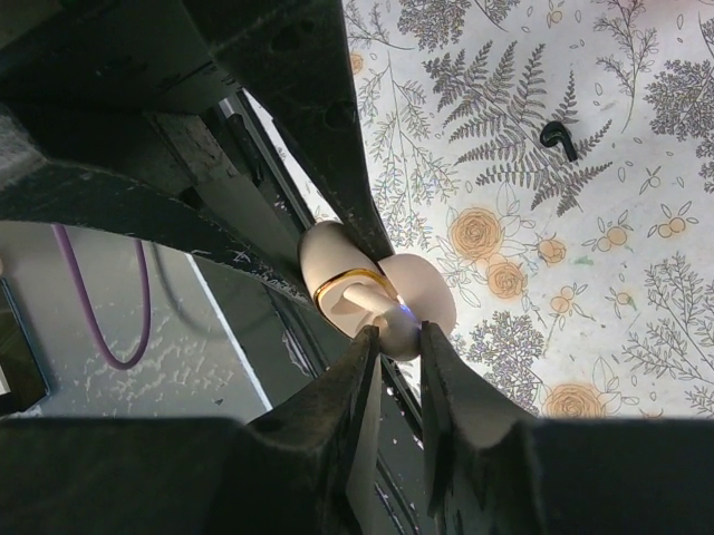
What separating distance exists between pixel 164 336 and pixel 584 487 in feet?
1.788

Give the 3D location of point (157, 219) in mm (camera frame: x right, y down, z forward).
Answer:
(-45, -11, 114)

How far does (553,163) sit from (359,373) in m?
0.283

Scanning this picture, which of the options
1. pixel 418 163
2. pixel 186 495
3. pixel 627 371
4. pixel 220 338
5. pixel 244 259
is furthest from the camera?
pixel 220 338

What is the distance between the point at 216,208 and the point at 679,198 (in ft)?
0.971

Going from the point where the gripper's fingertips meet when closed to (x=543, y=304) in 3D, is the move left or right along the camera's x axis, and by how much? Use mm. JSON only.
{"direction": "right", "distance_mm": 122}

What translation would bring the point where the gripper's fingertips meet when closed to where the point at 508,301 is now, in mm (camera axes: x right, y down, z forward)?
(99, 5, 202)

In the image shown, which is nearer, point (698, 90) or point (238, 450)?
point (238, 450)

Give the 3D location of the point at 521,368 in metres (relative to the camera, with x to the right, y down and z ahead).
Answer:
(0.123, 0.076, 0.350)

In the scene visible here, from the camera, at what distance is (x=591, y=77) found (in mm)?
312

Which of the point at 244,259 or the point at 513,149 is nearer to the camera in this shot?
the point at 244,259

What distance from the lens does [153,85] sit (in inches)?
4.30

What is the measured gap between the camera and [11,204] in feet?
0.280

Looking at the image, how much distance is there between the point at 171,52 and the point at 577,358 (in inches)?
12.61

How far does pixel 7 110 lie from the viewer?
0.252ft

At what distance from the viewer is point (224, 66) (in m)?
0.079

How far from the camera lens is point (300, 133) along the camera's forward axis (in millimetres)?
109

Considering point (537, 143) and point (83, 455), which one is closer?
point (83, 455)

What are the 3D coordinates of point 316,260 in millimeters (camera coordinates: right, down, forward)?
(-12, -2, 153)

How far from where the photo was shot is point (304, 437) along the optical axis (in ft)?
0.130

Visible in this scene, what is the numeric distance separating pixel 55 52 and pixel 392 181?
32.5cm

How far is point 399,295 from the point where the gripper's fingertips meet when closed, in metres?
0.011

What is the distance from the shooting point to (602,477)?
2.9 centimetres

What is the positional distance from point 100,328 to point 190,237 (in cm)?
51.6

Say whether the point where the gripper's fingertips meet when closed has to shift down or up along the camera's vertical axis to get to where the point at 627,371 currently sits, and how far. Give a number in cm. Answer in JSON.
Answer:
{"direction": "down", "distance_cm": 5.2}

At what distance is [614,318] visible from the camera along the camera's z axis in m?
0.316

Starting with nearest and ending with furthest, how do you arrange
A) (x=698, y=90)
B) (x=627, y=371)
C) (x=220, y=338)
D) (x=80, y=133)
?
(x=80, y=133), (x=698, y=90), (x=627, y=371), (x=220, y=338)
